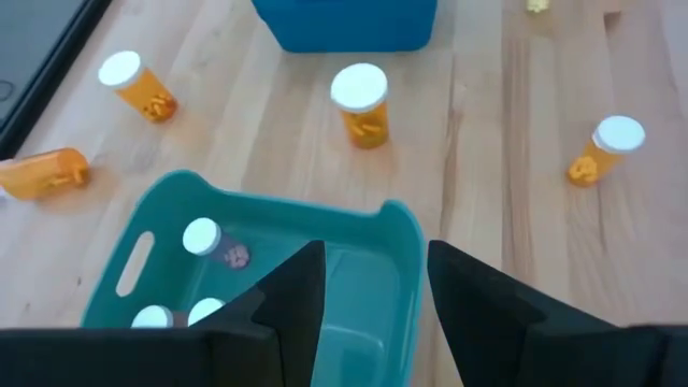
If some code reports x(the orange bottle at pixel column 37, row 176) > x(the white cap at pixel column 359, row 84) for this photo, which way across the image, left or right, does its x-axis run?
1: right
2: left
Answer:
2
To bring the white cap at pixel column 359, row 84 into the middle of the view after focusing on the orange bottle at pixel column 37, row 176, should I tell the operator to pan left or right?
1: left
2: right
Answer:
2
